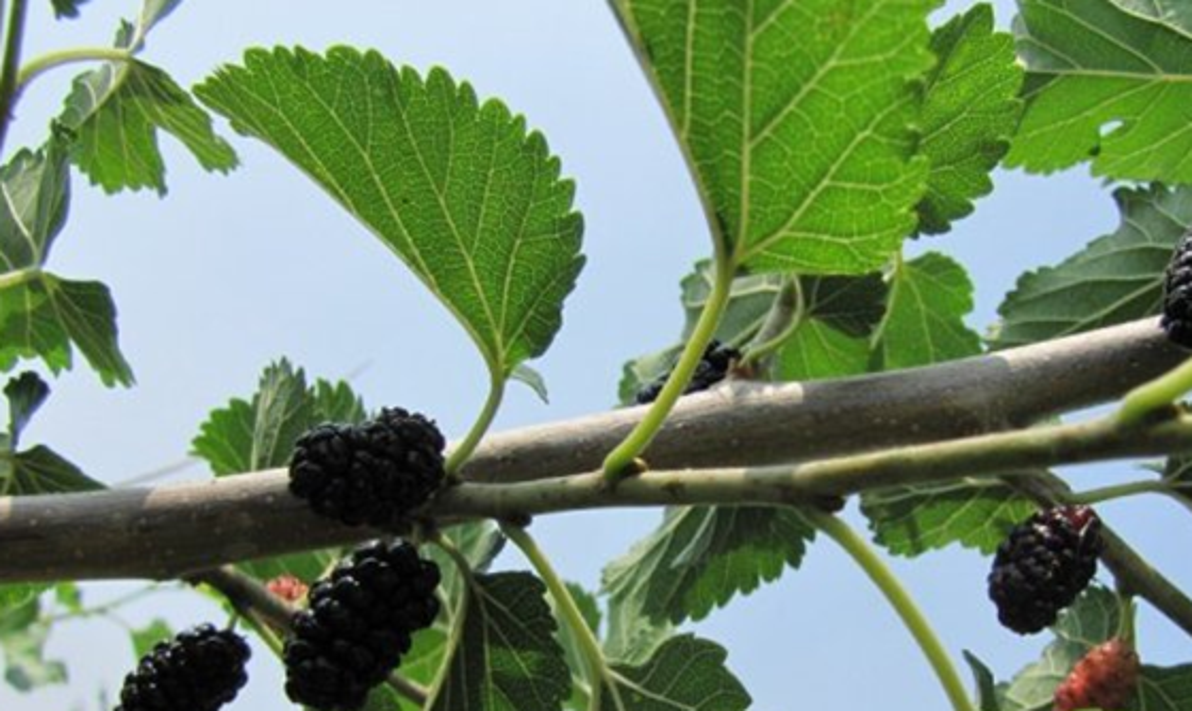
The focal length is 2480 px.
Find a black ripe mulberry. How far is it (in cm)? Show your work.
Pixel: (369, 469)
Edges: (290, 482), (441, 456)
Size in the image = √((441 - 290)² + (482 - 456)²) = 153 px
True size ≈ 2.1 cm
Depth = focal length · true size / size in the image = 2480 · 2.1 / 153 = 34.0 cm
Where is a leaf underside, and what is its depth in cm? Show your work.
Pixel: (426, 184)
Edges: (252, 52), (567, 290)
Size in the image = √((567 - 252)² + (290 - 52)²) = 395 px
True size ≈ 5.4 cm
Depth = focal length · true size / size in the image = 2480 · 5.4 / 395 = 33.9 cm
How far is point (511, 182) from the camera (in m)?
0.34
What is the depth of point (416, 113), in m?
0.34
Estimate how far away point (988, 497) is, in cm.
44.1
